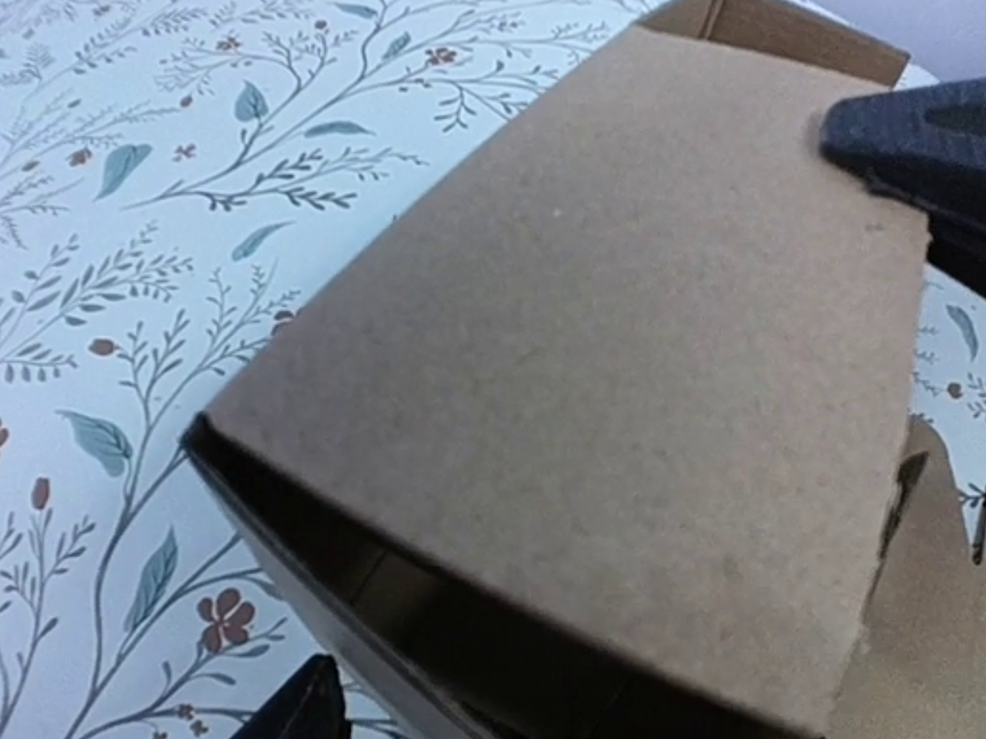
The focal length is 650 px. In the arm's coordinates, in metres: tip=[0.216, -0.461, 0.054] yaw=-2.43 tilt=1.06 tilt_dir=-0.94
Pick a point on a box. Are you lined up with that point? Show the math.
Box: at (563, 461)
Spot straight below the gripper: (527, 695)
Gap right in the image ≈ -0.006 m, ignoring height (the point only appears right of the landing spot because of the viewpoint)
Gap up in the image ≈ 0.012 m
Image right, in the arm's axes = (cos(yaw), sin(yaw)) = (cos(-2.43), sin(-2.43)) = (-0.757, -0.653)
Image up, in the arm's axes = (-sin(yaw), cos(yaw)) = (0.653, -0.757)
Move = gap right × image right + gap up × image up = -0.006 × (-0.757, -0.653) + 0.012 × (0.653, -0.757) = (0.012, -0.005) m
Target = tip + move = (0.216, -0.461) + (0.012, -0.005) = (0.228, -0.466) m
Length of the move = √(0.012² + (-0.005)²) = 0.013 m
Lined up (within 0.02 m)? 0.013 < 0.02, so yes
